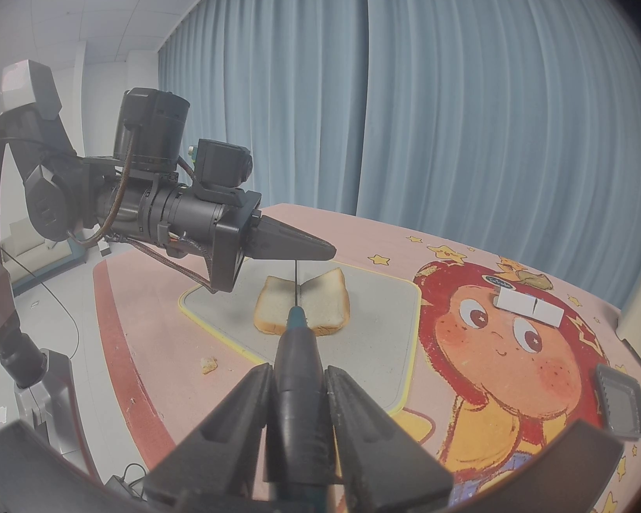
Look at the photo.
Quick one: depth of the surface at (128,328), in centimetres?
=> 15.5 centimetres from the camera.
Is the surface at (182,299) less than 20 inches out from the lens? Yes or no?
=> Yes.
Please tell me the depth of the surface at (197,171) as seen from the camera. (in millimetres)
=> It's about 121 millimetres away.
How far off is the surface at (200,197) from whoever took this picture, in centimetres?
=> 12.8 centimetres from the camera.
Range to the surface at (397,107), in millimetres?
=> About 786 millimetres.
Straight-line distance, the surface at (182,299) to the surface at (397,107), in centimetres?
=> They're about 107.2 centimetres apart.
